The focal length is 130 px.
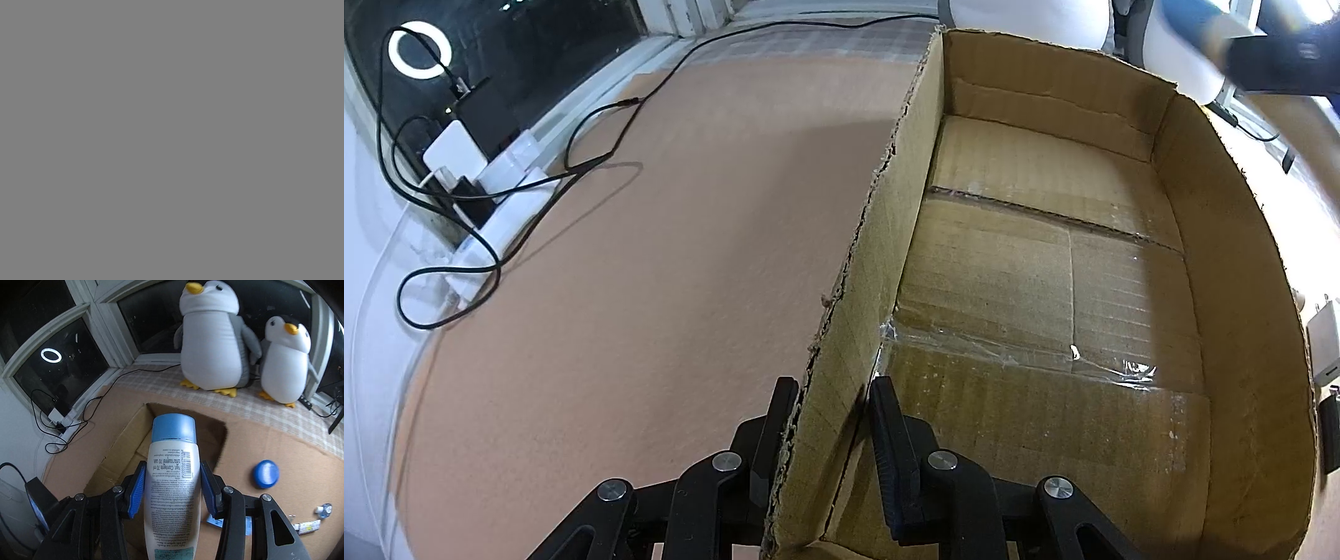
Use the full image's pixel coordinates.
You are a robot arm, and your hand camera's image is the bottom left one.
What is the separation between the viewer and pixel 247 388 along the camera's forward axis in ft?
0.982

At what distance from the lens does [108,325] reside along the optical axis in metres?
0.366

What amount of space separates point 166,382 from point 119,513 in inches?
14.92

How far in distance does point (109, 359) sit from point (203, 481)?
0.624 meters

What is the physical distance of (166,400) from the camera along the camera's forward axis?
1.118ft

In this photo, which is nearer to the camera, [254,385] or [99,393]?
[254,385]

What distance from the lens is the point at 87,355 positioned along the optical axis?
0.414 meters

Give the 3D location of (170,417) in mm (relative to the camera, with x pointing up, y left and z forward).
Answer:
(11, 2, 117)

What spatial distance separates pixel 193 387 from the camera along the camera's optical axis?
1.112 feet

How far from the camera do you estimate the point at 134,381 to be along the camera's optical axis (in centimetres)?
44.1

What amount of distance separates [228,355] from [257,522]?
0.277 m

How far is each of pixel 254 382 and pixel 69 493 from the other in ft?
1.975

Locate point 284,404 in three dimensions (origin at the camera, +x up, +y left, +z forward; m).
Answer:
(0.063, -0.283, 0.244)

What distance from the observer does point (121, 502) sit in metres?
0.068

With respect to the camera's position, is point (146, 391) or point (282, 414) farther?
point (146, 391)

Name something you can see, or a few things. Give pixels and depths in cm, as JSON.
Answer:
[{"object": "open cardboard box", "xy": [120, 444], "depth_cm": 23.1}, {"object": "white lotion bottle", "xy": [172, 484], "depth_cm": 9.2}]

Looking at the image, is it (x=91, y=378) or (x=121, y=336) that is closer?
(x=121, y=336)

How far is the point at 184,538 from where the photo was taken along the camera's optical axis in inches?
2.97
